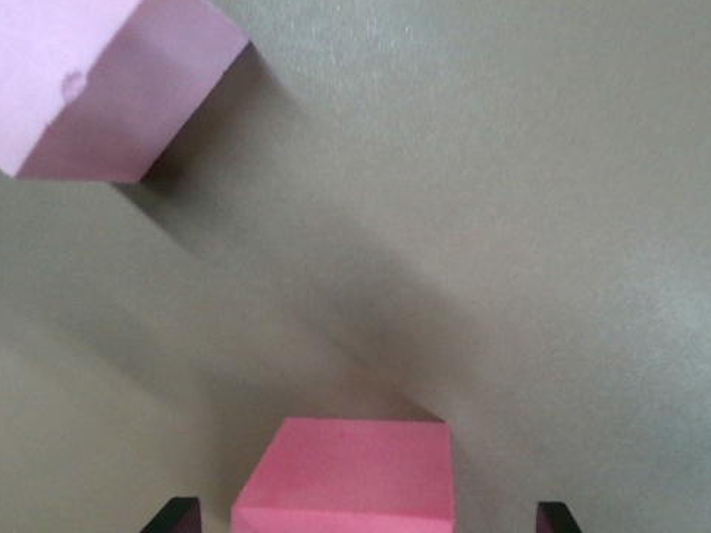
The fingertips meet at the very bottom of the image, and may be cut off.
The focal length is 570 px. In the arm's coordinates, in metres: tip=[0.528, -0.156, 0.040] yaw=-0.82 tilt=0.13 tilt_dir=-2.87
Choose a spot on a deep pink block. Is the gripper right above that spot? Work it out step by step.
Deep pink block: pixel (350, 530)
Where the gripper would land: (369, 531)
Gap right in the picture ~ -0.004 m
Gap up in the picture ~ 0.009 m
Picture right, in the arm's axes = (cos(yaw), sin(yaw)) = (cos(-0.82), sin(-0.82)) = (0.682, -0.731)
Picture up, in the arm's axes = (-sin(yaw), cos(yaw)) = (0.731, 0.682)
Move = gap right * picture right + gap up * picture up = -0.004 * (0.682, -0.731) + 0.009 * (0.731, 0.682) = (0.004, 0.009) m
New position = tip + move = (0.528, -0.156) + (0.004, 0.009) = (0.532, -0.147) m
Distance to move = sqrt(0.004**2 + 0.009**2) = 0.010 m
Lined up (within 0.02 m)? 0.010 < 0.02, so yes
